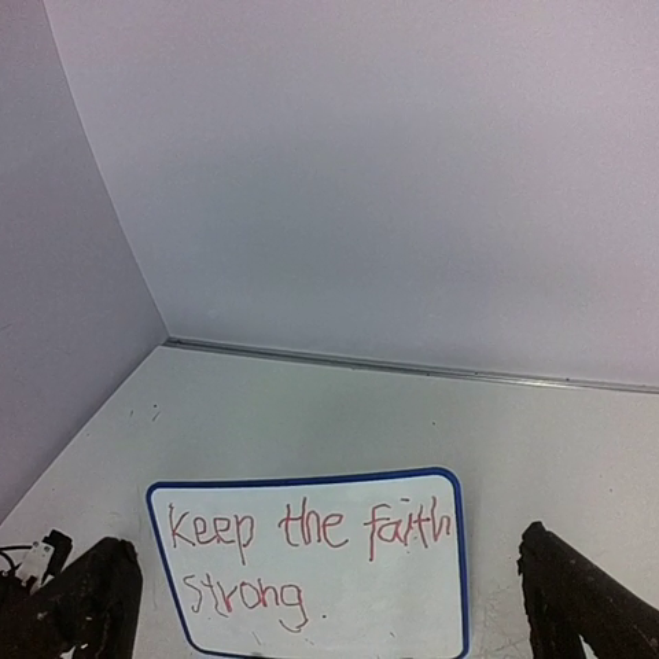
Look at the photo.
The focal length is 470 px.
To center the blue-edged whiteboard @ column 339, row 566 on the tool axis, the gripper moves 1.2 cm to the right and 27.5 cm down.
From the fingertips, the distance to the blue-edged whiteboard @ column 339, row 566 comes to 33.9 cm.
